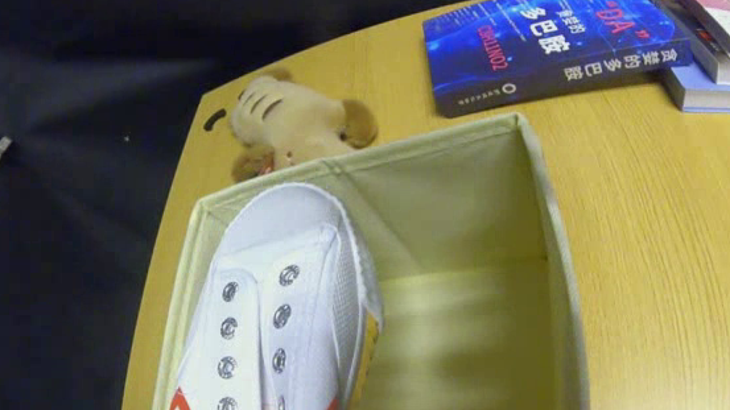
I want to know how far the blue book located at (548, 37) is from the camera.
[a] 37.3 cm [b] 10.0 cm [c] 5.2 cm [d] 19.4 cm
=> [a] 37.3 cm
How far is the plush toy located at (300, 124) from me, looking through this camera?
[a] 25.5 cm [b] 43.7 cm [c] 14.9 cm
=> [b] 43.7 cm
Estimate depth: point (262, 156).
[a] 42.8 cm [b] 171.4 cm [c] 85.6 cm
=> [a] 42.8 cm
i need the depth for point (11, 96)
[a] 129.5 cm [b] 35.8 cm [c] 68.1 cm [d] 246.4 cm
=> [c] 68.1 cm
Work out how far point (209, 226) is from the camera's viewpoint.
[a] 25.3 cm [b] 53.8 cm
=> [a] 25.3 cm
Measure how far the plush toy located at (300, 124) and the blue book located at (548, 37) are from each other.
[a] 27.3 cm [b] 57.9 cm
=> [a] 27.3 cm
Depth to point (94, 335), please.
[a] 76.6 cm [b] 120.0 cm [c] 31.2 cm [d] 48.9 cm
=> [a] 76.6 cm
